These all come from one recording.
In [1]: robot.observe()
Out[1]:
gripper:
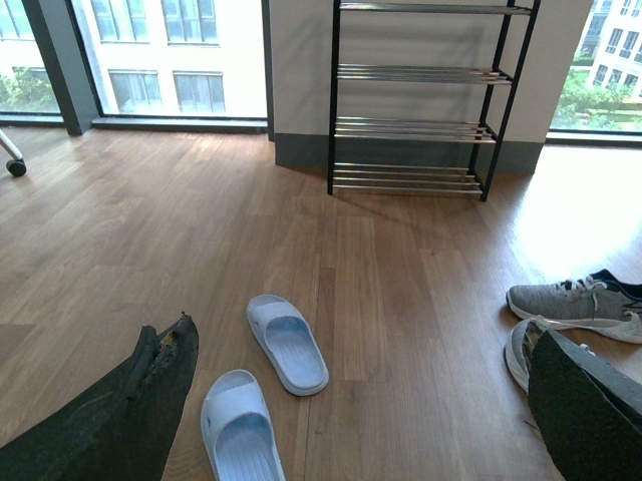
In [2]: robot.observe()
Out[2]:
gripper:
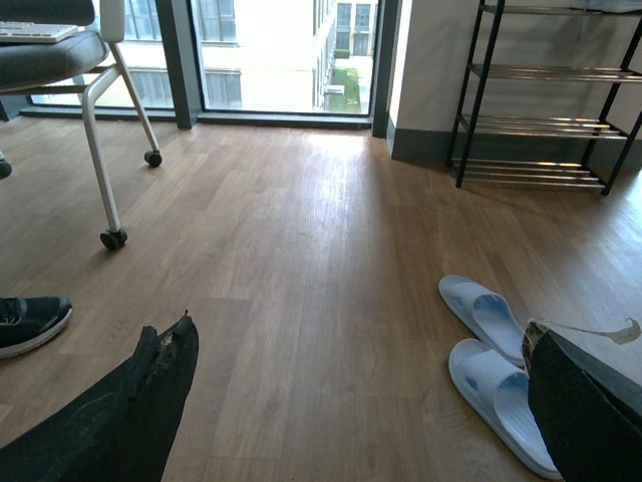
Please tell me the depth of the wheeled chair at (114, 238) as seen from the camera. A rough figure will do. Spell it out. One hundred centimetres
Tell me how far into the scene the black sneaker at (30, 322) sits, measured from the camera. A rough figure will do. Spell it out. Seventy-three centimetres
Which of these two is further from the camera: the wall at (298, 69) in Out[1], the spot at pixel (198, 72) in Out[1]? The spot at pixel (198, 72) in Out[1]
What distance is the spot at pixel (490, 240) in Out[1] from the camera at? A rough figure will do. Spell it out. One hundred three centimetres
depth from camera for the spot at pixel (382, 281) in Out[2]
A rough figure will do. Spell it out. Eighty-nine centimetres
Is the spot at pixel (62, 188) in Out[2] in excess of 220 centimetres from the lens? No
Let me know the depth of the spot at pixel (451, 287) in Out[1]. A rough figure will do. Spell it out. Eighty-eight centimetres
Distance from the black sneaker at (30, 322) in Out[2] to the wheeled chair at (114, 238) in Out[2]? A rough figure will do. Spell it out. Thirty-one centimetres
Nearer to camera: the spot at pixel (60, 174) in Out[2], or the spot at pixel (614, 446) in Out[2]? The spot at pixel (614, 446) in Out[2]
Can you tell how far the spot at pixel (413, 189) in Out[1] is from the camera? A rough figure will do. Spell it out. One hundred twenty-six centimetres
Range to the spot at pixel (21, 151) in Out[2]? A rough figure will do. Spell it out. One hundred sixty-two centimetres
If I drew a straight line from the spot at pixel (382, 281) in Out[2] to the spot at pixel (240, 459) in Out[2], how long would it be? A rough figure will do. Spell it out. Forty-seven centimetres
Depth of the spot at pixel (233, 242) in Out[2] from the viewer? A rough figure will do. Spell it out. One hundred three centimetres
